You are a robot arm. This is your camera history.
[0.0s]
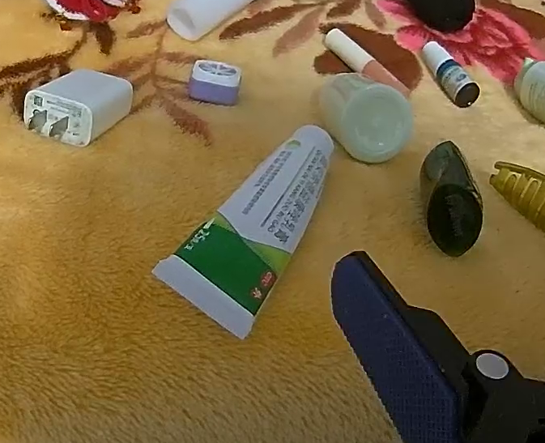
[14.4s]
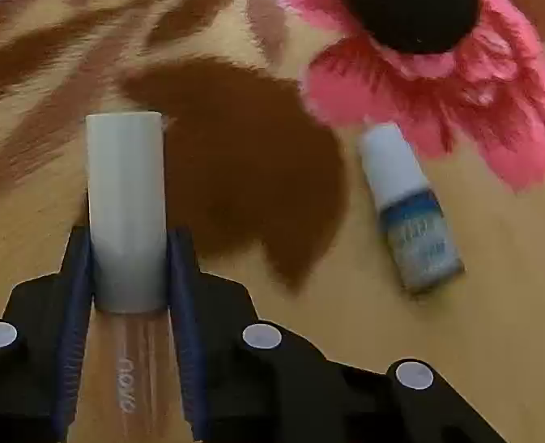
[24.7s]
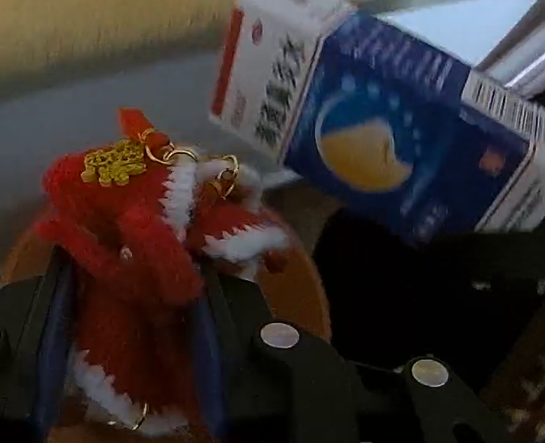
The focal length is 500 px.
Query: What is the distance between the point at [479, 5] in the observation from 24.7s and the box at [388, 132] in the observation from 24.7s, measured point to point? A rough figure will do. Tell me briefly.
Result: roughly 0.38 m
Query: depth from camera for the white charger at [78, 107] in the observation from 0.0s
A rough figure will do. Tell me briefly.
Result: Close to 0.22 m.
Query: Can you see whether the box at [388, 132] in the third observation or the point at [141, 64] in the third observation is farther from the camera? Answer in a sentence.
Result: The point at [141, 64] in the third observation, it's more distant.
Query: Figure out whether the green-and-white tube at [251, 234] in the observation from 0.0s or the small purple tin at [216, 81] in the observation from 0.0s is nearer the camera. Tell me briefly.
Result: The green-and-white tube.
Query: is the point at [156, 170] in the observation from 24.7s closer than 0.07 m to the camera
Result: no
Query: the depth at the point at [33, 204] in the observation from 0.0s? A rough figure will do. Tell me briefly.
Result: About 0.19 m from the camera.
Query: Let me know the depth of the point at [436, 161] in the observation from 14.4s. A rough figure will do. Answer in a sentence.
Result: It's roughly 0.21 m from the lens.
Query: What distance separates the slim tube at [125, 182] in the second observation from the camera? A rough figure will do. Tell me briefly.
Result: About 0.10 m.
